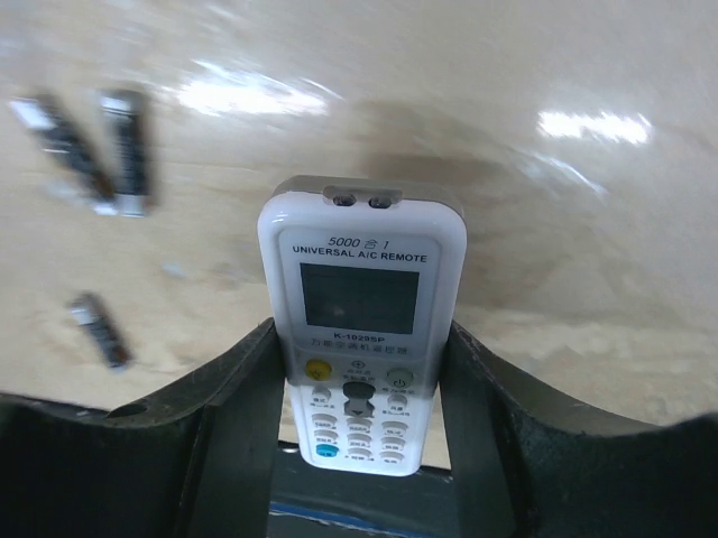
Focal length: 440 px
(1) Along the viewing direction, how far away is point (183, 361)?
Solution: Approx. 211 mm
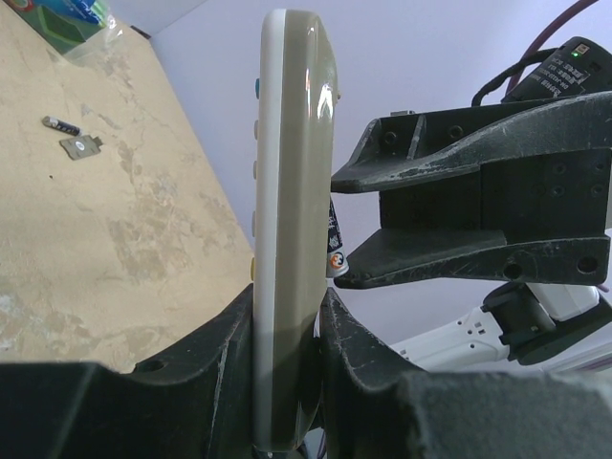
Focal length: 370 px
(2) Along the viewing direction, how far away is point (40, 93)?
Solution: Approx. 410 mm
